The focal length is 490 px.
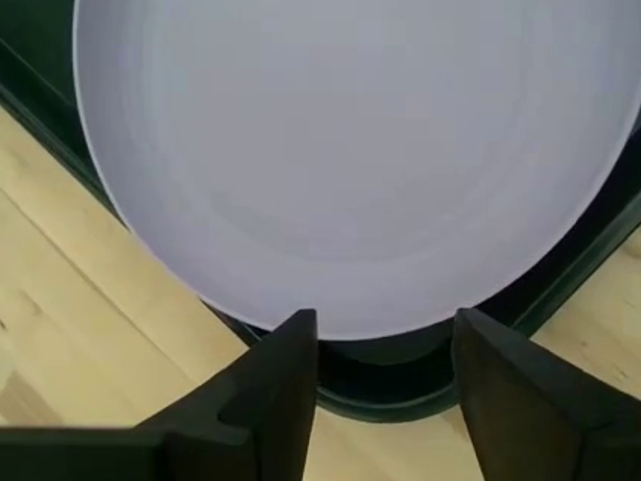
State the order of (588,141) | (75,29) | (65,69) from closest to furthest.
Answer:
1. (588,141)
2. (75,29)
3. (65,69)

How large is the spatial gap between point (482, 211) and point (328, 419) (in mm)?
136

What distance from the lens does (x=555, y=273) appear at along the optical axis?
19.4 centimetres

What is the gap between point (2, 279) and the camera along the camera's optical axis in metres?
0.343

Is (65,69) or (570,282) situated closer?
(570,282)

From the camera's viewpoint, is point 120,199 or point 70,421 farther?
point 70,421

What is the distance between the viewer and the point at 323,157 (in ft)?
0.824

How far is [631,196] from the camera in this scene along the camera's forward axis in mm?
183

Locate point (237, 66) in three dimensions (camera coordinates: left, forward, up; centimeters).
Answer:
(4.4, 26.0, 9.2)

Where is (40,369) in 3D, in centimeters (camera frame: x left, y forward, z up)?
(19.0, 33.6, -8.8)

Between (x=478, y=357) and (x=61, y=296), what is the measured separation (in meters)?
0.309

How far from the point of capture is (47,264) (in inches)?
12.86

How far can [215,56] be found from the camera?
262mm

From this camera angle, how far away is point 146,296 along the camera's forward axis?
299 millimetres

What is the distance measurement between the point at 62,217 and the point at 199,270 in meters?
0.130

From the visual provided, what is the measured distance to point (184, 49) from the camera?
0.262 m

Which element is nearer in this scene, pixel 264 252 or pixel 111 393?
pixel 264 252

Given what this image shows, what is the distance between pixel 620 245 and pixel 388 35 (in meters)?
0.139

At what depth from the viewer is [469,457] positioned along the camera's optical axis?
234 mm

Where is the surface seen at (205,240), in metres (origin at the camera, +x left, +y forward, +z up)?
(0.059, 0.253, 0.000)

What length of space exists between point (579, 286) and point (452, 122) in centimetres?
9.1

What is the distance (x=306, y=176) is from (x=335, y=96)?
4.3cm

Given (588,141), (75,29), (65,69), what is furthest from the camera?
(65,69)
